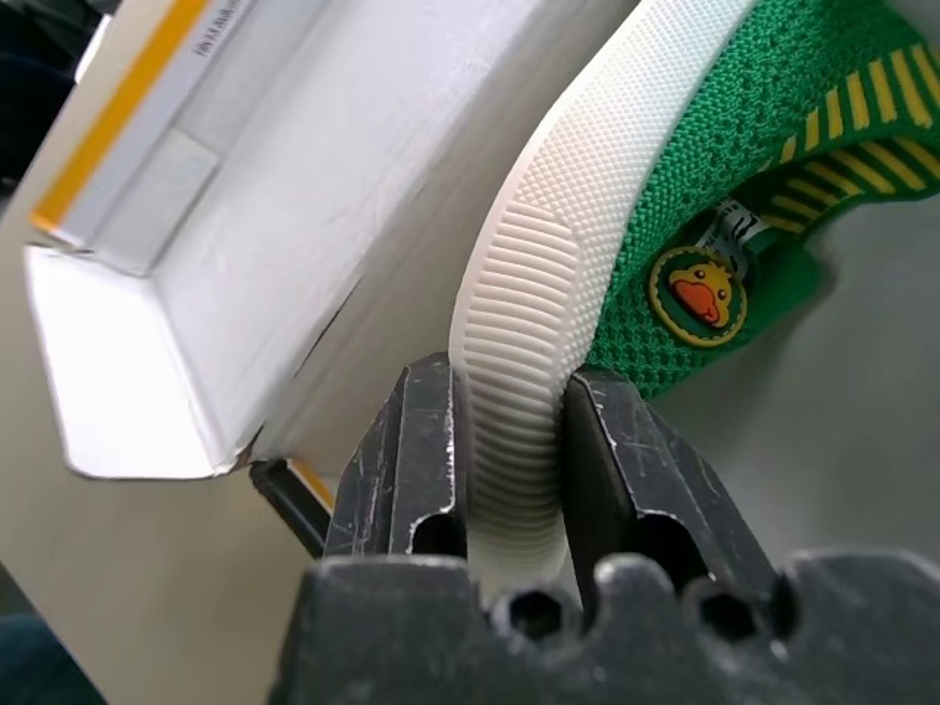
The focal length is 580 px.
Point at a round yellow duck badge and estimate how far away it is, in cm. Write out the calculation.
Location: (699, 300)
Edges: (665, 324), (727, 270)
Size in pixels = sqrt((727 - 665)**2 + (324 - 270)**2) = 82 px
True size ~ 2.0 cm
Distance = focal length * true size / size in pixels = 580 * 2.0 / 82 = 14.1 cm
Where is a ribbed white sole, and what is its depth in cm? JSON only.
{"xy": [539, 268], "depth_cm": 8.8}
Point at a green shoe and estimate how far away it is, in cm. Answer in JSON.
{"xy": [726, 125], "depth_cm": 11.1}
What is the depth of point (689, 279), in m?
0.137
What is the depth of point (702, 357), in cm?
13.2
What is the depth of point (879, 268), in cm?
13.4
